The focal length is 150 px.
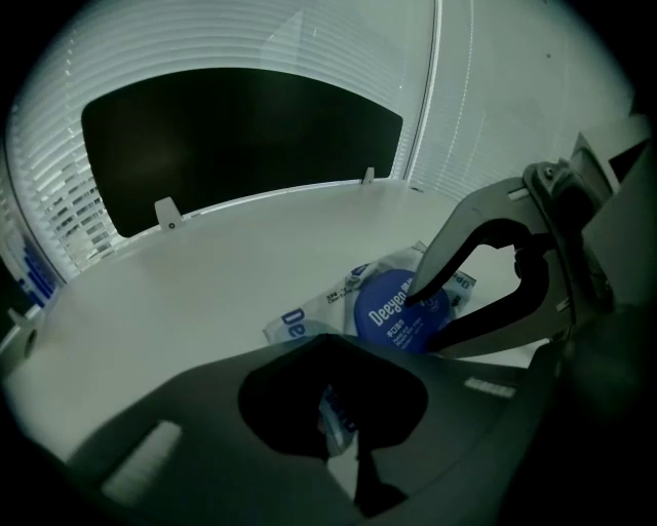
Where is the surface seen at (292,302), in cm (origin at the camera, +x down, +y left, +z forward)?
(4.3, 3.8, 15.4)

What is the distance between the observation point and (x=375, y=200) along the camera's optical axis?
376mm

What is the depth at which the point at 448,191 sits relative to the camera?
0.546 m

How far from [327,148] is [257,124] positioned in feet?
0.592

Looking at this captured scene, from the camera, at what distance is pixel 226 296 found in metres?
0.149

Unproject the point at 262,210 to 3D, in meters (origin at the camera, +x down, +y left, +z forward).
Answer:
(-0.101, 0.131, 0.284)

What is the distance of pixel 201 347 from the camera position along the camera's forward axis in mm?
107

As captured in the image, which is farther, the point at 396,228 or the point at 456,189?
the point at 456,189

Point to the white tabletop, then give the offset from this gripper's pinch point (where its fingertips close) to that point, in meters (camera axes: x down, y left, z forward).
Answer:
(205,276), offset (-0.034, 0.160, 0.052)

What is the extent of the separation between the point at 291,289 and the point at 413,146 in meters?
0.787

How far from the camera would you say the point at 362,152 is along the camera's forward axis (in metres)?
0.409

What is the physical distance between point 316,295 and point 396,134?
624 mm

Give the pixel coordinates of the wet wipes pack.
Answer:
(293, 326)

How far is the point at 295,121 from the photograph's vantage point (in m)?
0.245

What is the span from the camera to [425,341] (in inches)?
4.08

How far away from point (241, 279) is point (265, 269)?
0.100ft

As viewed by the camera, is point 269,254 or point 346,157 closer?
point 269,254

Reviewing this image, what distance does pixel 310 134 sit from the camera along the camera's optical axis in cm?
28.3
